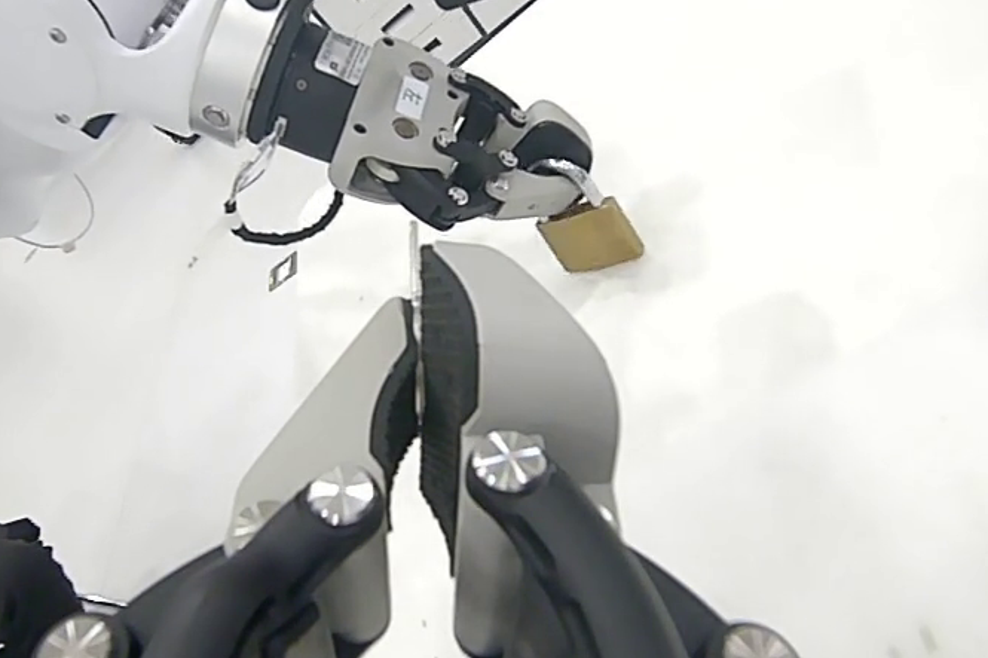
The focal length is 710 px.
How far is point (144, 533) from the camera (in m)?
2.188
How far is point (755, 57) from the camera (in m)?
0.378
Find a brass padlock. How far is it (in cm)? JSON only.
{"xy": [593, 233], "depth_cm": 35.1}
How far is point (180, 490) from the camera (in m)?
2.204
